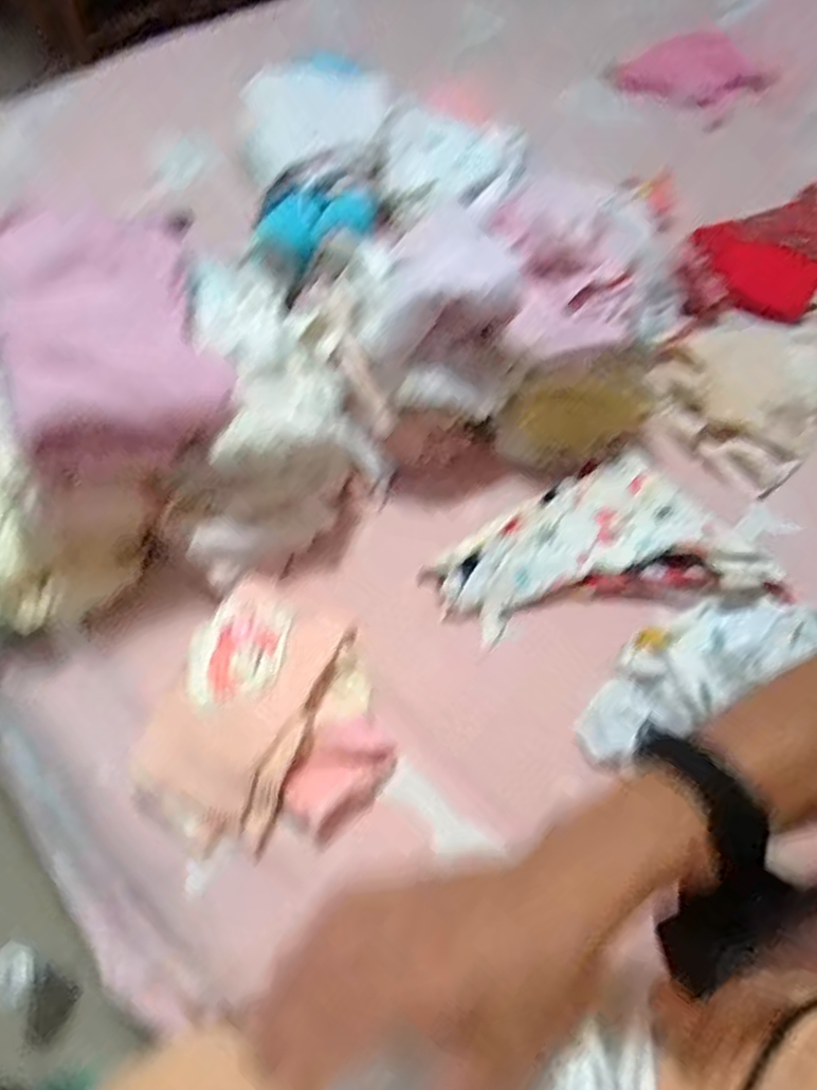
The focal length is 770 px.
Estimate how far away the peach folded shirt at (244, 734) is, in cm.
56.1
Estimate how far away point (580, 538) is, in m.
0.59
